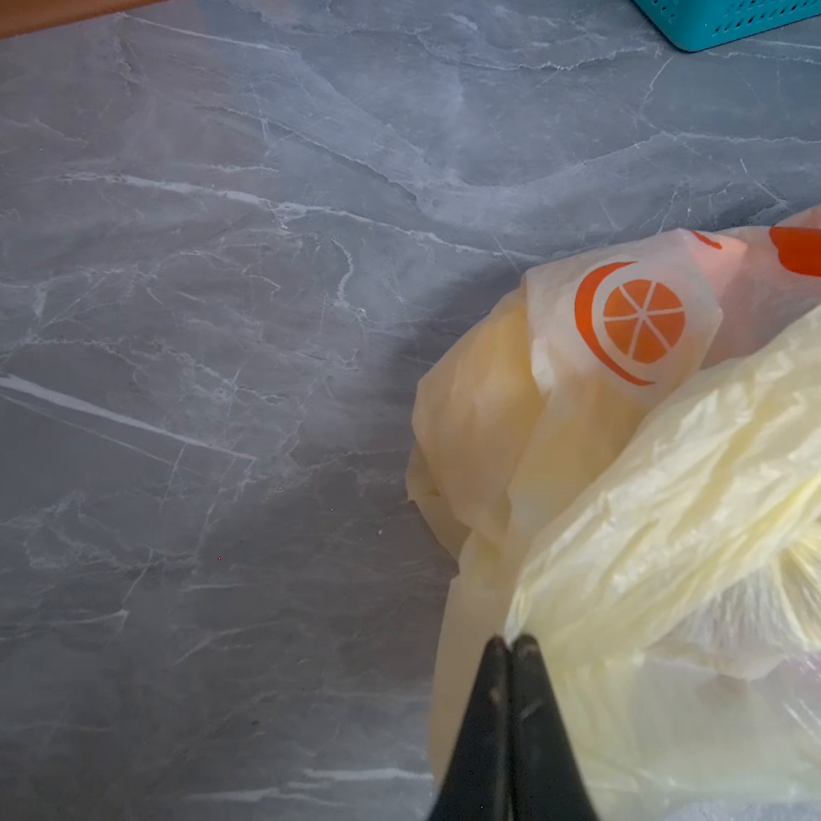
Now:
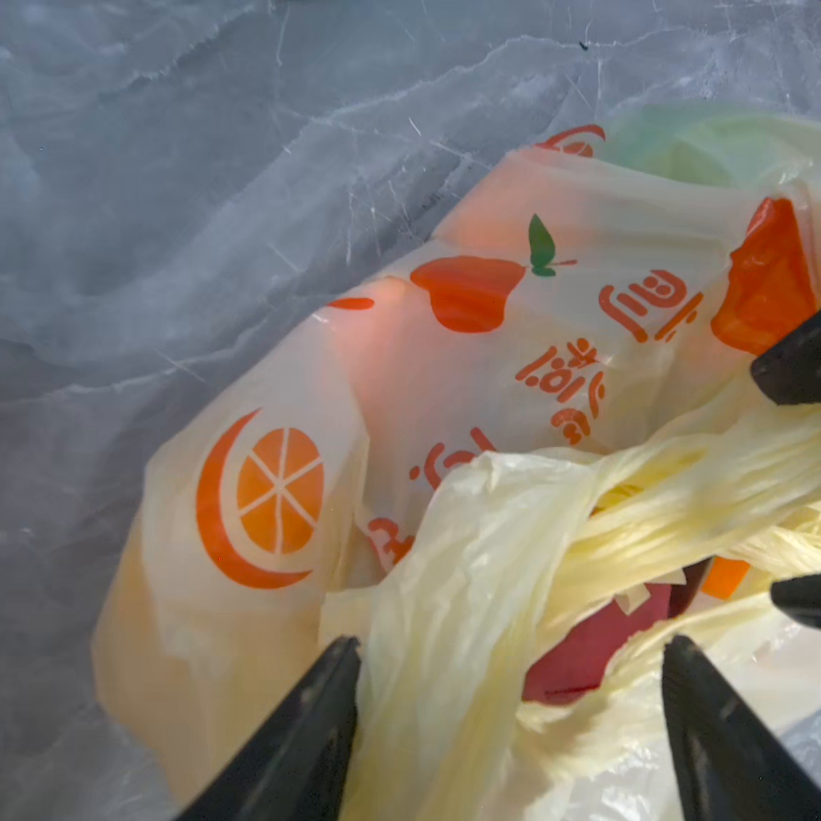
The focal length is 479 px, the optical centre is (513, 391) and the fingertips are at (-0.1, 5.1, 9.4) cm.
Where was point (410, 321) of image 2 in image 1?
[751, 269]
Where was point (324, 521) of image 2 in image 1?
[677, 350]
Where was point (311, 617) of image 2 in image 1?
[645, 410]
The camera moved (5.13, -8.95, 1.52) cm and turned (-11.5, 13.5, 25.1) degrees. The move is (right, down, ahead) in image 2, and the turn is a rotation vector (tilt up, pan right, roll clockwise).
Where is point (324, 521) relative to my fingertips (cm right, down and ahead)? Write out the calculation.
In image 1: (677, 350)
Lens distortion: small
Corrected for the turn = (677, 350) rotated by (11.5, -13.5, -25.1) degrees = (513, 214)
Disparity in y = 214 - 521 = -307 px
Pixels from centre = 214 - 391 = -177 px
Depth = (focal length * move down - pixels from centre * move ahead) / disparity = (479 * (-8.95) - (-177) * 1.52) / (-307) = (-4287.05 - (-269.04)) / (-307) = -4018.01 / (-307) = 13.1 cm
Right of the camera ~ -5.2 cm
Down from the camera ~ 3.3 cm
Offset = (right, down, depth) - fingertips = (-5.2, 3.3, 13.1) - (-0.1, 5.1, 9.4) = (-5.1, -1.8, 3.7) cm
Between the fingers? no
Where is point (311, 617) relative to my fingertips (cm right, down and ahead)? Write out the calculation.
In image 1: (645, 410)
Lens distortion: small
Corrected for the turn = (645, 410) rotated by (11.5, -13.5, -25.1) degrees = (509, 284)
Disparity in y = 284 - 617 = -333 px
Pixels from centre = 284 - 391 = -107 px
Depth = (focal length * move down - pixels from centre * move ahead) / disparity = (479 * (-8.95) - (-107) * 1.52) / (-333) = (-4287.05 - (-162.64)) / (-333) = -4124.41 / (-333) = 12.4 cm
Right of the camera ~ -5.2 cm
Down from the camera ~ 5.5 cm
Offset = (right, down, depth) - fingertips = (-5.2, 5.5, 12.4) - (-0.1, 5.1, 9.4) = (-5.1, 0.4, 3.0) cm
Between the fingers? no
